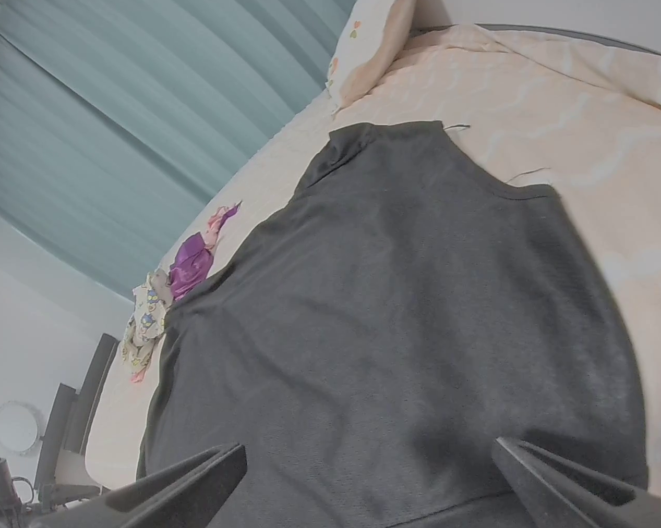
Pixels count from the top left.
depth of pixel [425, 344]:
13.8 centimetres
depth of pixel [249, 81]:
138.5 centimetres
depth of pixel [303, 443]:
15.4 centimetres
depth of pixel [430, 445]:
10.4 centimetres
